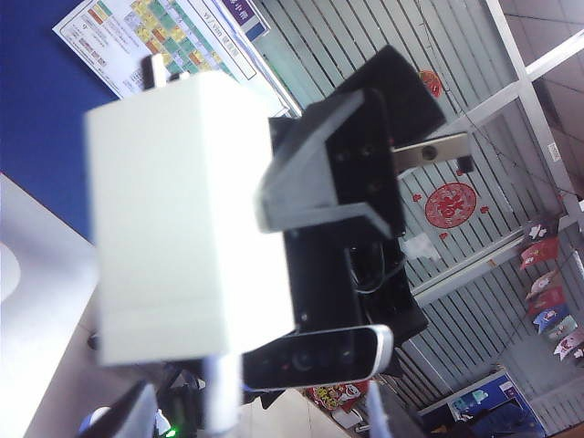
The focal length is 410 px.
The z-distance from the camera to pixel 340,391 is 279.2 cm.
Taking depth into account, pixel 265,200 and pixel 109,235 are 3.9 cm apart.
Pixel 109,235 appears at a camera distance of 10.2 cm.
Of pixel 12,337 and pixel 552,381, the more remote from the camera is pixel 552,381.
